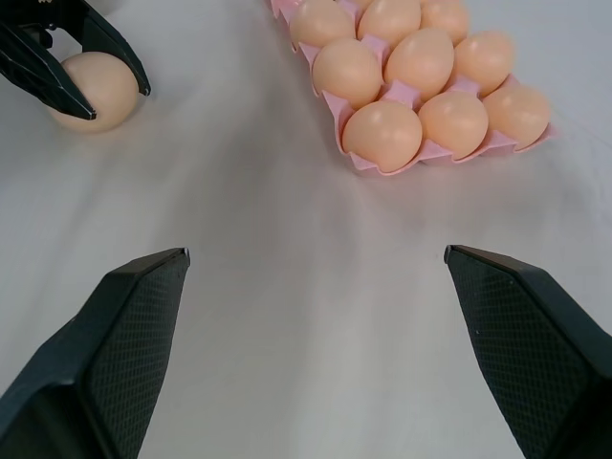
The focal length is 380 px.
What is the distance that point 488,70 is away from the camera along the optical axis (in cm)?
23.9

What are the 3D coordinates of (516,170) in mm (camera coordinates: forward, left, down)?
(251, -145, -39)

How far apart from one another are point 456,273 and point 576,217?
19.5cm

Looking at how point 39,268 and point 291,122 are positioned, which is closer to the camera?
point 39,268

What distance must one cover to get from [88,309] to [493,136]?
0.23m

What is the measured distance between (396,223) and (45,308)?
188 millimetres

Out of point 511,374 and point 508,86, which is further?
point 508,86

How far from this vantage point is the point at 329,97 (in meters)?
0.22

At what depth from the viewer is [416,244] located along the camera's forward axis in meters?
0.22

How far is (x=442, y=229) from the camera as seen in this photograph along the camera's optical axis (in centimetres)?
22.5

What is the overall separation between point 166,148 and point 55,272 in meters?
0.10

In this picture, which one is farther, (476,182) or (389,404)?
(476,182)

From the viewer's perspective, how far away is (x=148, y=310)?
7.6cm

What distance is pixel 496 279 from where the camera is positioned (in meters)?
0.08

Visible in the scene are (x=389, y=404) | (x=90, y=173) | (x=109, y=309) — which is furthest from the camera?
(x=90, y=173)

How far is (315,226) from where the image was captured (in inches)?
8.54

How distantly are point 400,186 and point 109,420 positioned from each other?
20.7cm

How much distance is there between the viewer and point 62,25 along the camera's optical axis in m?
0.23

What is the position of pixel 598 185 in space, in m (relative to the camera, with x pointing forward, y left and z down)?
(0.254, -0.203, -0.029)

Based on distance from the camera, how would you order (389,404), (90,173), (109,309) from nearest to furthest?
(109,309)
(389,404)
(90,173)

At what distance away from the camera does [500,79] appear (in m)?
0.24

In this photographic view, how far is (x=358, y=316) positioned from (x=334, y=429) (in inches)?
2.09

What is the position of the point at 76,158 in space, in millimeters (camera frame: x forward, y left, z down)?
(228, 137, -43)
